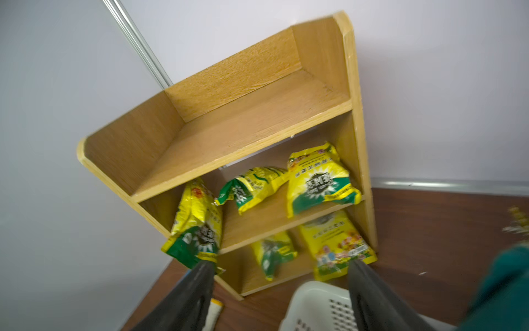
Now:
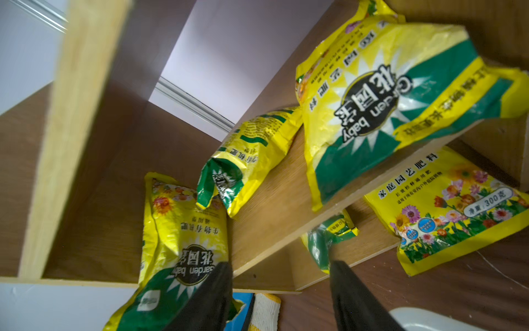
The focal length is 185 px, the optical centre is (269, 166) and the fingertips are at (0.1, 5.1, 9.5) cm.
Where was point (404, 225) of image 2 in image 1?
[321, 254]
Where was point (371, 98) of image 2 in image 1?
[320, 182]
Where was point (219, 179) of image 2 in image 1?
[238, 191]
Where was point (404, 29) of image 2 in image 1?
[335, 164]
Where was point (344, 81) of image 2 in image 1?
[313, 171]
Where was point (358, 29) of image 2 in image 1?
[322, 154]
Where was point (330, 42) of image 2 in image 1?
[310, 151]
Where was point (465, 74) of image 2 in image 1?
[344, 187]
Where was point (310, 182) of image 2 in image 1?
[288, 206]
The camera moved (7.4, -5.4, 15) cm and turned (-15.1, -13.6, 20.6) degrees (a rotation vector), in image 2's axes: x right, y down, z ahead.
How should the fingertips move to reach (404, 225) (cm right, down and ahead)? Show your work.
Match in image 1: (321, 254)
Lens distortion: small, but non-square pixels can throw off triangulation
Depth ≈ 21.0 cm
Right of the camera ≈ 15.3 cm
Down from the camera ≈ 6.3 cm
From the fingertips = (right, down, depth) - fingertips = (15.3, 6.3, 21.0) - (0.1, 5.1, 9.5) = (15.2, 1.2, 11.5) cm
Between the fingers? no
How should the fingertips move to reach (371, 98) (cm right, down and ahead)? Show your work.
Match in image 1: (320, 182)
Lens distortion: small
With the camera's turn undone = (320, 182) rotated by (15.1, 13.6, -20.6) degrees = (366, 102)
Shift in x = 366 - 371 = -5 px, too small to triangulate
Depth ≈ 11.5 cm
Right of the camera ≈ 6.3 cm
Down from the camera ≈ -3.9 cm
From the fingertips = (right, down, depth) - fingertips = (6.3, -3.9, 11.5) - (0.1, 5.1, 9.5) = (6.2, -9.0, 2.0) cm
Between the fingers? no
